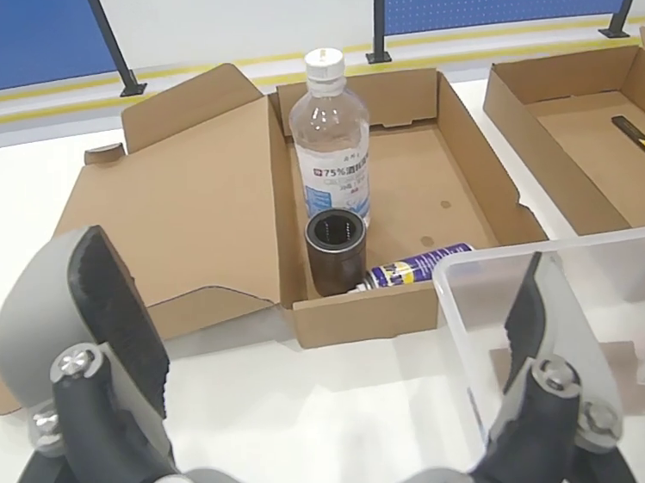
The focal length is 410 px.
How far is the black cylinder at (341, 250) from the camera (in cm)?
33.4
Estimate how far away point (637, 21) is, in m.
2.418
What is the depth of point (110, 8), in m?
2.130
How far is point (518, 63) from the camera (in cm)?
51.4
